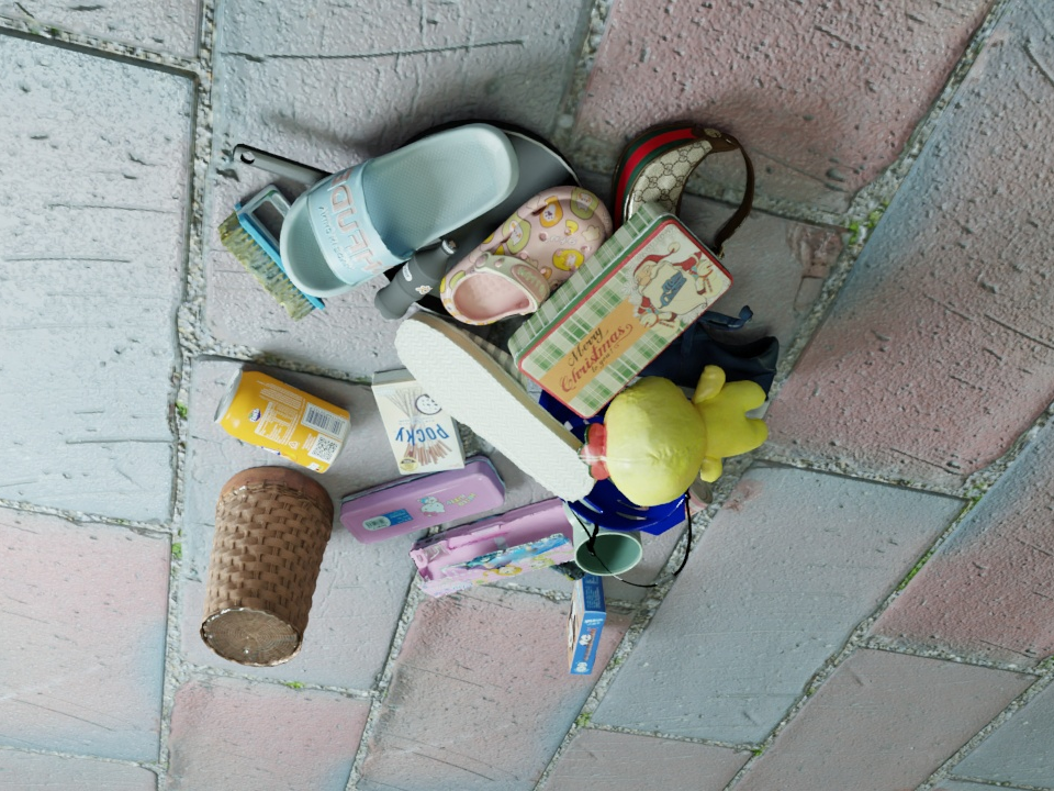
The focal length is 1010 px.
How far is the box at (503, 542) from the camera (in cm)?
131.4
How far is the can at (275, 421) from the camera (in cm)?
116.1
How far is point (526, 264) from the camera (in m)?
0.942
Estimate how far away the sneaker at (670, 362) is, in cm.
107.5
